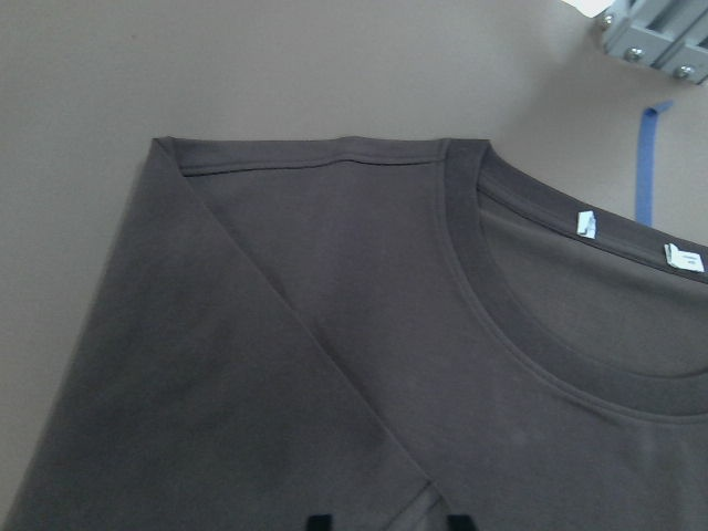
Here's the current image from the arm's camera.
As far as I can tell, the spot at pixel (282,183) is 10 inches from the camera.
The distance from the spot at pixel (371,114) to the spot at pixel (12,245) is 7 inches.
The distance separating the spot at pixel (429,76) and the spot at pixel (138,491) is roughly 9 inches.
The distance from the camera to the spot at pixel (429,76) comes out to 11 inches.
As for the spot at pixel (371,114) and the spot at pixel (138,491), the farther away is the spot at pixel (371,114).
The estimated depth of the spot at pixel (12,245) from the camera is 8 inches.
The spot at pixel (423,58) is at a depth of 11 inches.
